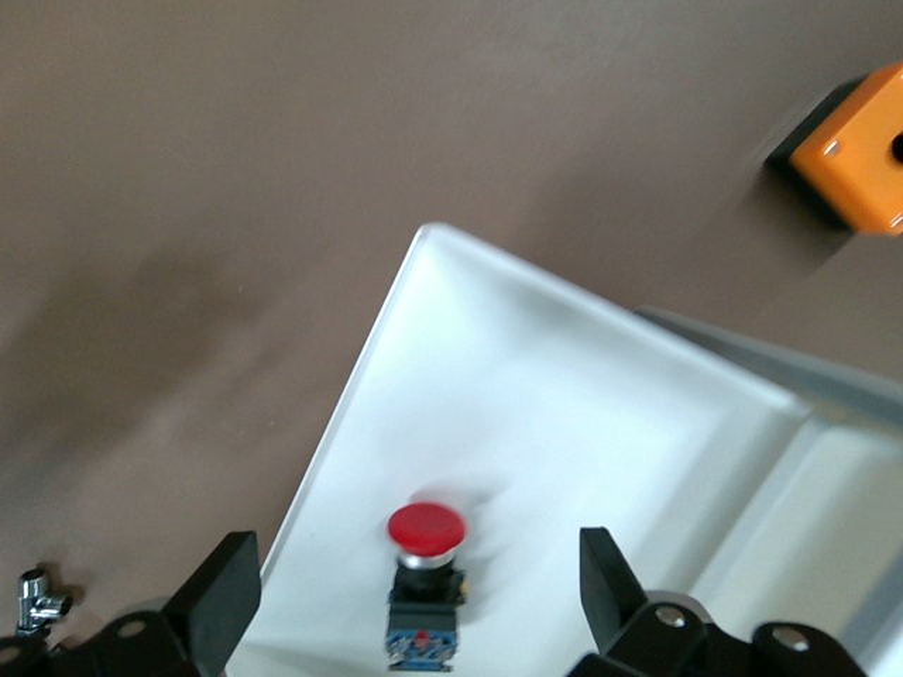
The red-capped button at (425, 529) is approximately thirty-seven millimetres in width.
The orange holed cube is at a depth of three hundred thirty-one millimetres.
The depth at the red-capped button at (425, 529) is two hundred sixty-seven millimetres.
